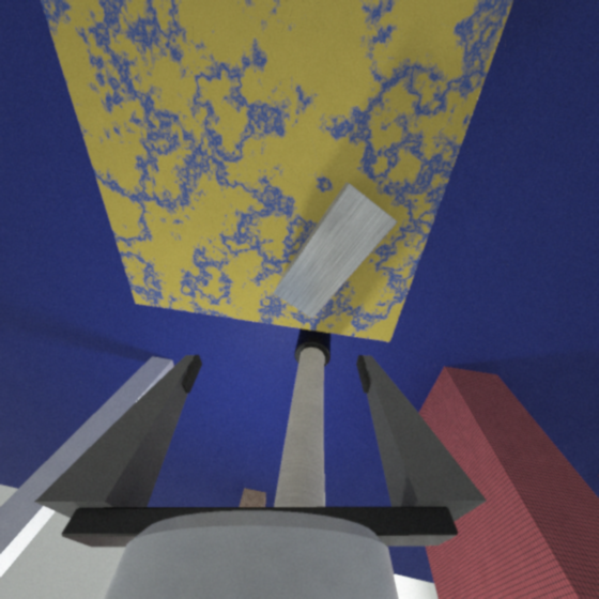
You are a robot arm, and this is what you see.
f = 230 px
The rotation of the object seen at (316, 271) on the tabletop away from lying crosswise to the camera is 56°.
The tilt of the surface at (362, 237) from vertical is 90°.
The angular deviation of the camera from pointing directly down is 30°.
